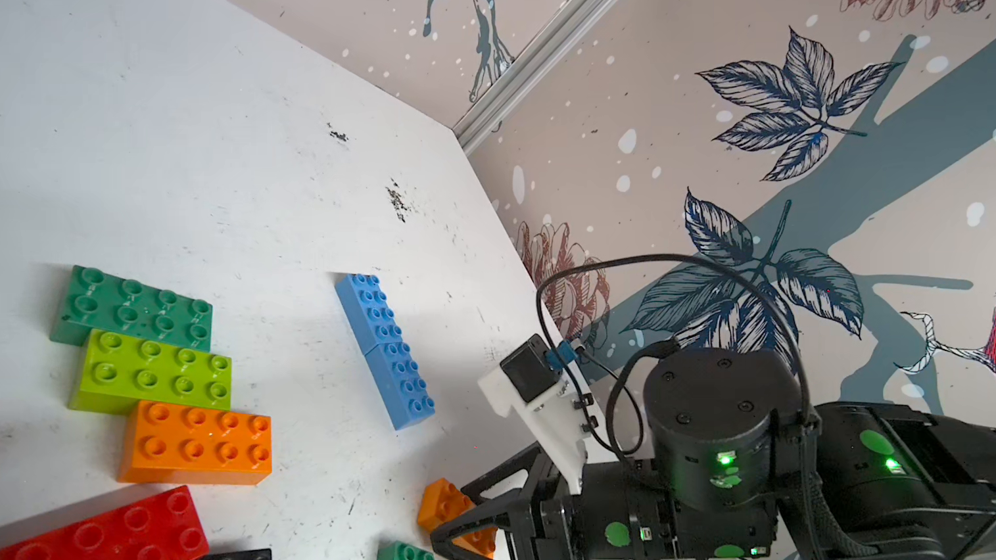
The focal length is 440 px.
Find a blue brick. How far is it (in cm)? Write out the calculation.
Location: (410, 405)
Endpoints: (384, 343), (417, 422)
Size in pixels = √((417 − 384)² + (422 − 343)²) = 86 px
Actual size ≈ 6.5 cm
Distance = focal length × actual size ÷ size in pixels = 440 × 6.5 ÷ 86 = 33.3 cm
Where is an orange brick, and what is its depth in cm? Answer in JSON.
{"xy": [182, 443], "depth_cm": 21.4}
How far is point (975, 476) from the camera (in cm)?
22.6
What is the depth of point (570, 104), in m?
0.765
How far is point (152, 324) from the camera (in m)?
0.230
